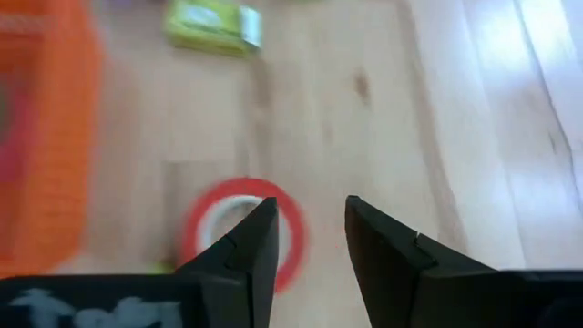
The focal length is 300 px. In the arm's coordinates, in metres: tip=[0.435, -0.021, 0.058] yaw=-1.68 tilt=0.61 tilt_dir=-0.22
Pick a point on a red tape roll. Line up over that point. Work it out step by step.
Red tape roll: pixel (240, 186)
Where the gripper would land: (299, 222)
Offset right in the image ≈ -0.035 m
Offset up in the image ≈ 0.020 m
Image right, in the arm's axes = (cos(yaw), sin(yaw)) = (cos(-1.68), sin(-1.68)) = (-0.109, -0.994)
Image up, in the arm's axes = (-sin(yaw), cos(yaw)) = (0.994, -0.109)
Move = offset right × image right + offset up × image up = -0.035 × (-0.109, -0.994) + 0.020 × (0.994, -0.109) = (0.024, 0.033) m
Goal = tip + move = (0.435, -0.021) + (0.024, 0.033) = (0.459, 0.012) m
Distance to move = √(0.024² + 0.033²) = 0.041 m
Lined up already (within 0.02 m)? 0.041 ≥ 0.02, so no
